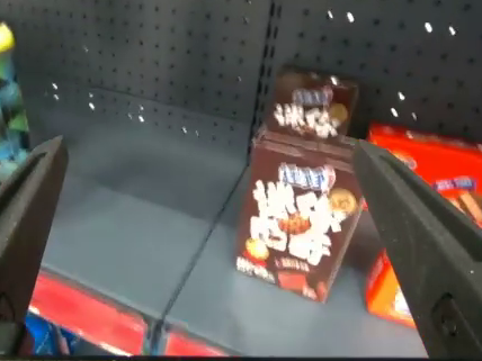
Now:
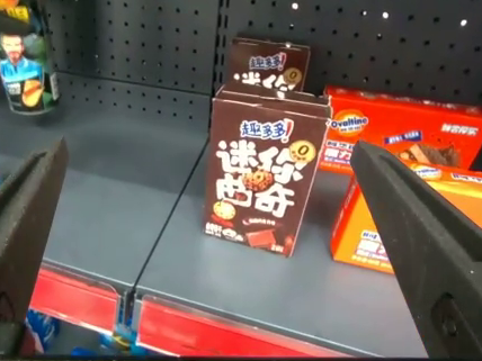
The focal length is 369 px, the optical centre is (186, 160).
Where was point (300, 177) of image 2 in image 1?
[338, 229]
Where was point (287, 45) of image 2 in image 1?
[334, 82]
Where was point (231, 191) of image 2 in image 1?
[266, 233]
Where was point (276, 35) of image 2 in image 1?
[323, 69]
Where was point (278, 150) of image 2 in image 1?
[317, 197]
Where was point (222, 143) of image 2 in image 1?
[259, 182]
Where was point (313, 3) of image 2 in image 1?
[365, 41]
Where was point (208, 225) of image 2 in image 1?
[240, 261]
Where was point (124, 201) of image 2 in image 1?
[158, 228]
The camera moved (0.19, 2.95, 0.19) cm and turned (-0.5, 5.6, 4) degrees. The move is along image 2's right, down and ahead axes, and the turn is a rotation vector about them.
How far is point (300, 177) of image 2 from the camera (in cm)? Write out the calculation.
Same point in image 1: (338, 229)
Lens distortion: small
With the camera's turn undone = (338, 229) rotated by (0.5, -5.6, -4) degrees = (301, 214)
Shift in y = 214 - 177 = 37 px
Pixels from centre = 214 - 160 = 54 px
Depth = (focal length * move down - pixels from centre * move ahead) / shift = (369 * 2.95 - 54 * 0.19) / 37 = (1088.55 - 10.26) / 37 = 1078.29 / 37 = 29.1 cm
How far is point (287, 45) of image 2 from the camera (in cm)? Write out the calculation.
Same point in image 1: (334, 82)
Lens distortion: small
With the camera's turn undone = (334, 82) rotated by (0.5, -5.6, -4) degrees = (288, 73)
Shift in y = 73 - 45 = 28 px
Pixels from centre = 73 - 160 = -87 px
Depth = (focal length * move down - pixels from centre * move ahead) / shift = (369 * 2.95 - (-87) * 0.19) / 28 = (1088.55 - (-16.53)) / 28 = 1105.08 / 28 = 39.5 cm
